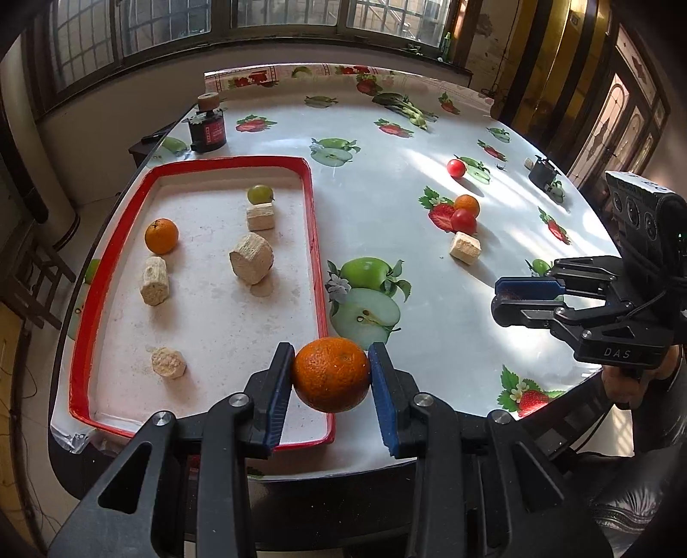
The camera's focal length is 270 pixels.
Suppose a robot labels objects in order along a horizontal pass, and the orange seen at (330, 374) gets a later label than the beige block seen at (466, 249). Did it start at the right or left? right
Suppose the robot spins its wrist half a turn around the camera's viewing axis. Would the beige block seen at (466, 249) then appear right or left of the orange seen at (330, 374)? left
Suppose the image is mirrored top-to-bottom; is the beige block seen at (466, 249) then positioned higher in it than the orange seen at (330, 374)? no
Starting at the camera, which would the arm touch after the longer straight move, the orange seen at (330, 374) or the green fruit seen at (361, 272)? the green fruit
